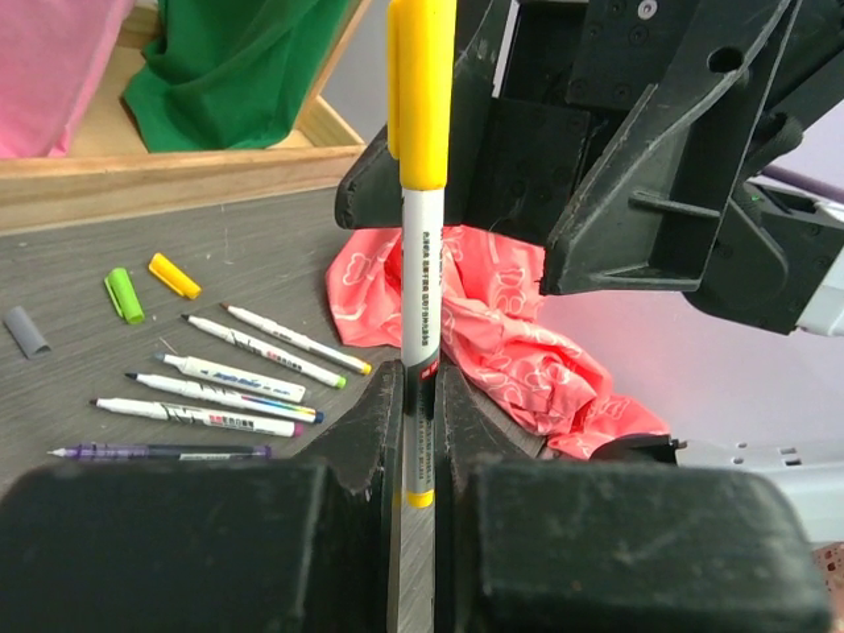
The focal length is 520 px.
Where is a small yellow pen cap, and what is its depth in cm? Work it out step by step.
Pixel: (162, 267)
Edge pixels: (152, 260), (196, 297)
Span in pixels = sqrt((196 - 152)^2 + (297 - 260)^2) = 57 px
Physical span: about 4.2 cm
Distance = focal length * physical span / span in pixels = 520 * 4.2 / 57 = 38.3 cm
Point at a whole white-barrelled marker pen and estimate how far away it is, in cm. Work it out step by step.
Pixel: (182, 414)
Edge pixels: (91, 401), (301, 431)
Span in pixels = sqrt((301 - 91)^2 + (431 - 401)^2) = 212 px
Physical span: about 13.1 cm
Distance = focal length * physical span / span in pixels = 520 * 13.1 / 212 = 32.1 cm
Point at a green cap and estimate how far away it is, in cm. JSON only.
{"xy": [119, 284], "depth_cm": 34.8}
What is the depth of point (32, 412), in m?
0.275
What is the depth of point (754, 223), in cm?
22.3
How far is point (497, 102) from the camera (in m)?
0.192
